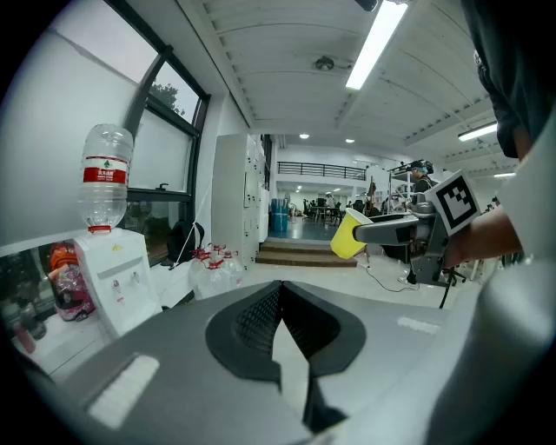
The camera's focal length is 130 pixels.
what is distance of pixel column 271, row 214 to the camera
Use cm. Approx. 343.6 centimetres.
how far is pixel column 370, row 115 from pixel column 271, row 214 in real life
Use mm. Approx. 3269 millimetres.
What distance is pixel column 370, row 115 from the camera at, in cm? Approx. 193.2 centimetres.
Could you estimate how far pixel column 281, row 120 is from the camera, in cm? Approx. 240.0 centimetres.
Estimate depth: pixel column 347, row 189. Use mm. Approx. 6355 millimetres.
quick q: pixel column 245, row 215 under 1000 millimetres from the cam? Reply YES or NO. NO.
